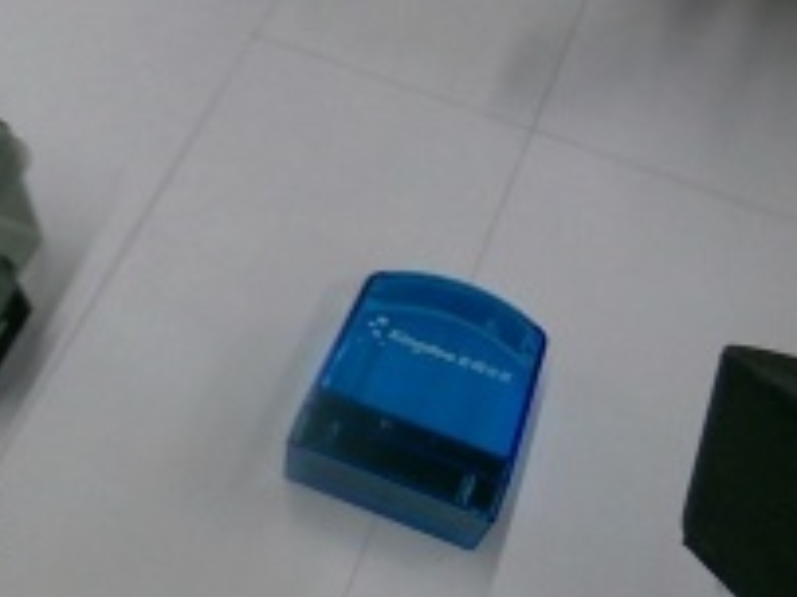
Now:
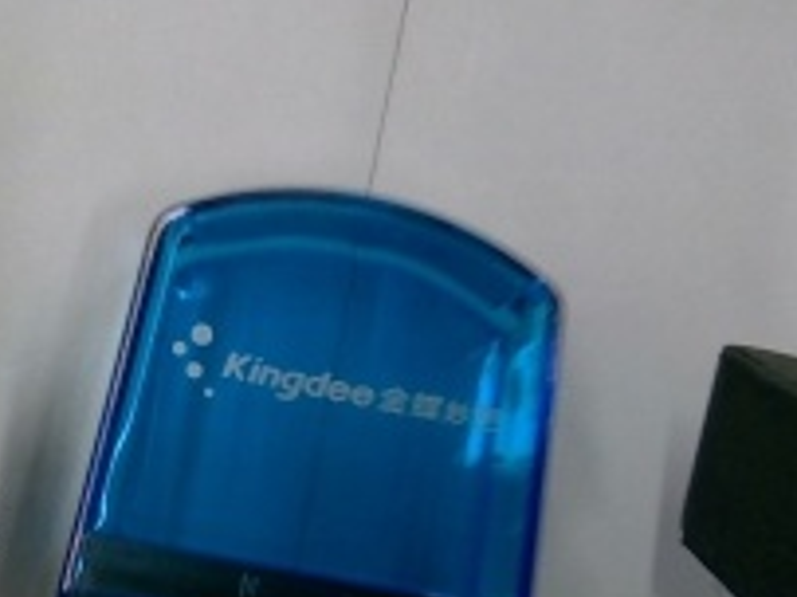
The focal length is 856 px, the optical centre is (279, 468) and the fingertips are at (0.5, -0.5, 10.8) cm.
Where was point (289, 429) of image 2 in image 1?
[417, 366]
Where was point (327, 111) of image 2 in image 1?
[449, 263]
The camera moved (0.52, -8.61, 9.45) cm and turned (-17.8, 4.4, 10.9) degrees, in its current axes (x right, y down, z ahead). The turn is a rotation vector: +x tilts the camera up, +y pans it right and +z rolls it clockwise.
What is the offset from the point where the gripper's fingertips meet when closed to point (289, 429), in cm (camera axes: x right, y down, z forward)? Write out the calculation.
In image 1: (417, 366)
Lens distortion: small
With the camera's turn undone = (417, 366) rotated by (17.8, -4.4, -10.9) degrees = (310, 59)
Shift in y = 59 - 429 = -370 px
Pixels from centre = 59 - 468 = -409 px
Depth = (focal length × move down - pixels from centre × move ahead) / shift = (856 × (-8.61) - (-409) × 9.45) / (-370) = (-7370.16 - (-3865.05)) / (-370) = -3505.11 / (-370) = 9.5 cm
Right of the camera = (x - centre x) × depth / focal length = (289 - 279) × 9.5 / 856 = 0.1 cm
Down from the camera = (y - centre y) × depth / focal length = (429 - 468) × 9.5 / 856 = -0.4 cm
From the fingertips = (right, down, depth) - fingertips = (0.1, -0.4, 9.5) - (0.5, -0.5, 10.8) = (-0.4, 0.1, -1.3) cm
Would the fingertips close on that exact spot? yes
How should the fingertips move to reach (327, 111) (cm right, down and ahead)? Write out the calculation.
In image 1: (449, 263)
Lens distortion: small
With the camera's turn undone = (449, 263) rotated by (17.8, -4.4, -10.9) degrees = (326, -74)
Shift in y = -74 - 111 = -185 px
Pixels from centre = -74 - 468 = -542 px
Depth = (focal length × move down - pixels from centre × move ahead) / shift = (856 × (-8.61) - (-542) × 9.45) / (-185) = (-7370.16 - (-5121.9)) / (-185) = -2248.26 / (-185) = 12.2 cm
Right of the camera = (x - centre x) × depth / focal length = (327 - 279) × 12.2 / 856 = 0.7 cm
Down from the camera = (y - centre y) × depth / focal length = (111 - 468) × 12.2 / 856 = -5.1 cm
From the fingertips = (right, down, depth) - fingertips = (0.7, -5.1, 12.2) - (0.5, -0.5, 10.8) = (0.2, -4.6, 1.4) cm
Would the fingertips close on that exact spot? no
